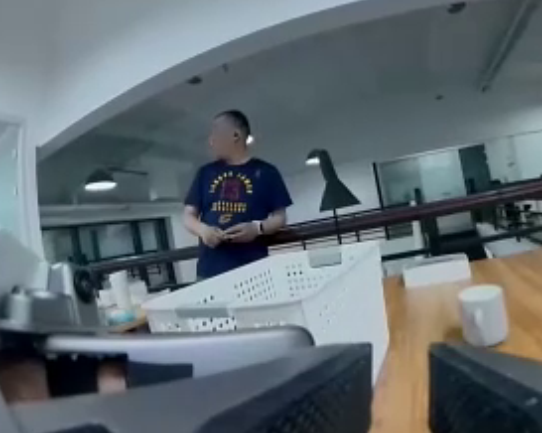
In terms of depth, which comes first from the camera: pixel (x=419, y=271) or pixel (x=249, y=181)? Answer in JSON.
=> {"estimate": "pixel (x=419, y=271)"}
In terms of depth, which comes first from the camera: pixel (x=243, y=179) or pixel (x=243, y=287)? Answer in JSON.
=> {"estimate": "pixel (x=243, y=287)"}
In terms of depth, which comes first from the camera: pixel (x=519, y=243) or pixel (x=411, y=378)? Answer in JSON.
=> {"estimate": "pixel (x=411, y=378)"}
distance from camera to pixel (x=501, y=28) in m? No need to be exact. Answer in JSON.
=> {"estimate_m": 3.0}
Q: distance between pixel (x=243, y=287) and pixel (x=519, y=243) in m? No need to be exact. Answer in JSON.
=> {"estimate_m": 4.3}
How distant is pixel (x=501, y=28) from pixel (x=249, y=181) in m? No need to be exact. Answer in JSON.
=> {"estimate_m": 4.5}
